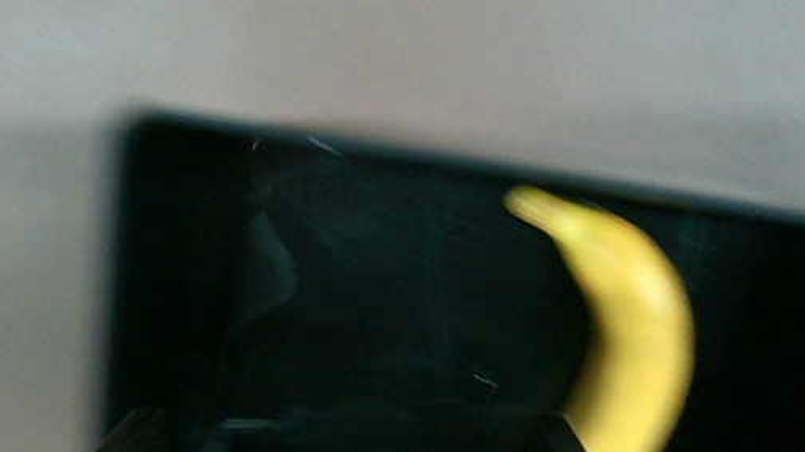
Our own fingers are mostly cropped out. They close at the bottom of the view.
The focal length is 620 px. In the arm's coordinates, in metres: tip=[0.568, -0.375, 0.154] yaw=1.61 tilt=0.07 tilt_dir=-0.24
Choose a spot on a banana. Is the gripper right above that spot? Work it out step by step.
Banana: at (627, 399)
Going straight down, the gripper lands at: (374, 285)
Gap right in the image ~ 0.117 m
Gap up in the image ~ -0.047 m
Image right, in the arm's axes = (cos(yaw), sin(yaw)) = (cos(1.61), sin(1.61)) = (-0.039, 0.999)
Image up, in the arm's axes = (-sin(yaw), cos(yaw)) = (-0.999, -0.039)
Move = gap right * image right + gap up * image up = 0.117 * (-0.039, 0.999) + (-0.047) * (-0.999, -0.039) = (0.042, 0.119) m
New position = tip + move = (0.568, -0.375) + (0.042, 0.119) = (0.610, -0.256) m
Length of the move = sqrt(0.042**2 + 0.119**2) = 0.126 m
Lined up (within 0.02 m)? 0.126 >= 0.02, so no
